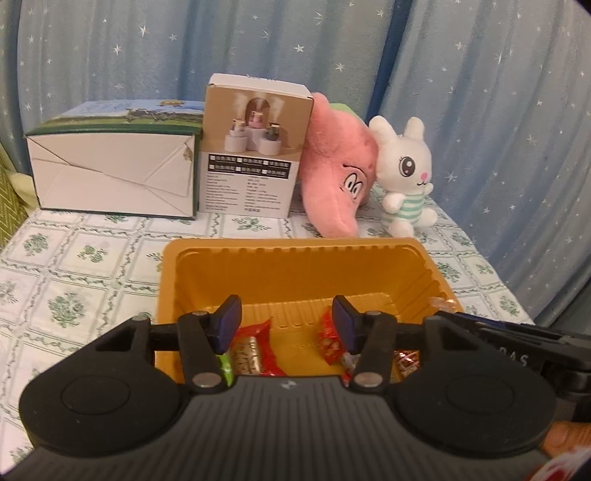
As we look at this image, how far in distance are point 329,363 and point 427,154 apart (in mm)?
339

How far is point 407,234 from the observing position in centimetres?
39.7

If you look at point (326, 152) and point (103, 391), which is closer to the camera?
point (103, 391)

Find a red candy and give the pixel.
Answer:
[330, 340]

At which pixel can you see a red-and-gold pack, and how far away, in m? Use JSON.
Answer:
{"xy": [255, 347], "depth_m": 0.201}

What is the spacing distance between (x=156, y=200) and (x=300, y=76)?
1.361ft

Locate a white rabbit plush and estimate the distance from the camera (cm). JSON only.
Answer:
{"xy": [406, 174], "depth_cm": 36.7}

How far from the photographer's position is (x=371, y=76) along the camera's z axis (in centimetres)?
47.3

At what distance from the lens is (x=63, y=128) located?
0.257 m

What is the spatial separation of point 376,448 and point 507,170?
0.854 metres

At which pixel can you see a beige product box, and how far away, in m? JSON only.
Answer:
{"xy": [255, 148], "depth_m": 0.341}

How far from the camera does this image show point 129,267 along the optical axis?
276mm

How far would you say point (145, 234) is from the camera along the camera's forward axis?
1.060 feet

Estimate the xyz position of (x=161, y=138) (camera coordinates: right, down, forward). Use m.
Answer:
(-0.151, -0.114, 0.290)

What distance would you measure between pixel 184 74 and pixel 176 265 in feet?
1.902

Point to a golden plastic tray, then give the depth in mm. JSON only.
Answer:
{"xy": [295, 246], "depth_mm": 253}

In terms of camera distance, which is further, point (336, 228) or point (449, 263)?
point (449, 263)

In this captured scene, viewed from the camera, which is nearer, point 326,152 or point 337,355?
point 337,355

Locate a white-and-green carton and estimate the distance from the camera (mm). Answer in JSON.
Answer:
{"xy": [110, 174], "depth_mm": 303}

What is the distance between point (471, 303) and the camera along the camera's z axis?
1.098 ft

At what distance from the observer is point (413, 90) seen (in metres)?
0.485

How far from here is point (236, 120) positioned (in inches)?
12.40

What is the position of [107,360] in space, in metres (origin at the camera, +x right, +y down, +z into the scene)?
(-0.050, 0.035, 0.058)
